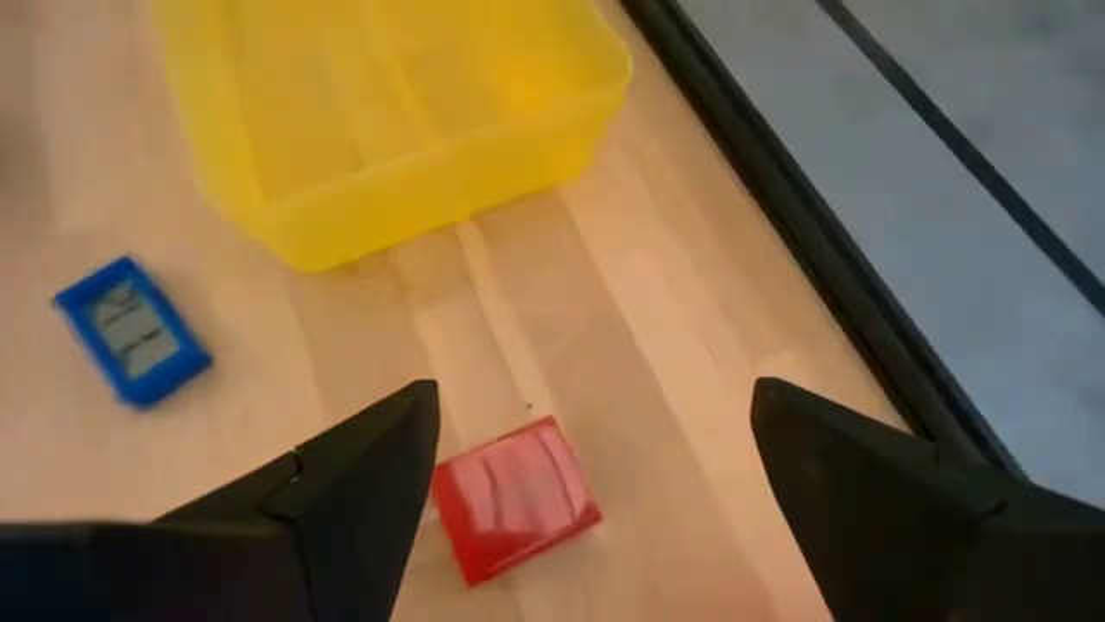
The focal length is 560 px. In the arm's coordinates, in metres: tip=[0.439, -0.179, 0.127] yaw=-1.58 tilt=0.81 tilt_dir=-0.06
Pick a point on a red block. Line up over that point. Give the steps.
Red block: at (513, 498)
Going straight down, the gripper lands at: (562, 489)
Error right in the picture: about -0.018 m
Error up in the picture: about -0.004 m
Picture right, in the arm's axes = (cos(yaw), sin(yaw)) = (cos(-1.58), sin(-1.58)) = (-0.009, -1.000)
Picture up, in the arm's axes = (-sin(yaw), cos(yaw)) = (1.000, -0.009)
Move = error right * picture right + error up * picture up = -0.018 * (-0.009, -1.000) + (-0.004) * (1.000, -0.009) = (-0.004, 0.018) m
Target = tip + move = (0.439, -0.179) + (-0.004, 0.018) = (0.435, -0.161) m
Distance to move = sqrt((-0.004)^2 + 0.018^2) = 0.018 m
Lined up to begin with (within 0.02 m)? 0.018 < 0.02, so yes
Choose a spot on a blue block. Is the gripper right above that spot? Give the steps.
Blue block: at (133, 330)
Going straight down, the gripper lands at: (562, 489)
Error right in the picture: about -0.185 m
Error up in the picture: about 0.064 m
Picture right, in the arm's axes = (cos(yaw), sin(yaw)) = (cos(-1.58), sin(-1.58)) = (-0.009, -1.000)
Picture up, in the arm's axes = (-sin(yaw), cos(yaw)) = (1.000, -0.009)
Move = error right * picture right + error up * picture up = -0.185 * (-0.009, -1.000) + 0.064 * (1.000, -0.009) = (0.066, 0.184) m
Target = tip + move = (0.439, -0.179) + (0.066, 0.184) = (0.505, 0.005) m
Distance to move = sqrt(0.066^2 + 0.184^2) = 0.195 m
Lined up (within 0.02 m)? 0.195 >= 0.02, so no
